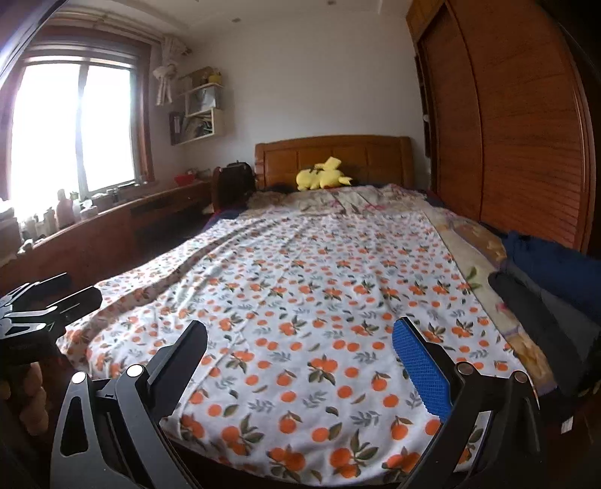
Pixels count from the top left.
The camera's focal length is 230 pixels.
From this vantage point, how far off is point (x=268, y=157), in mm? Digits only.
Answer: 2054
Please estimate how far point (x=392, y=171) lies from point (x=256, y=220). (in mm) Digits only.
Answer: 1323
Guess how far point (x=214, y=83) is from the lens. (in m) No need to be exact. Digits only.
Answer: 1.70
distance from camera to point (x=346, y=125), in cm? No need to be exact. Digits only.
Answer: 189
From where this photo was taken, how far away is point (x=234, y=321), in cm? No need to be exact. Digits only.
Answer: 46
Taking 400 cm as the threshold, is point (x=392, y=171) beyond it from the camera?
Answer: no
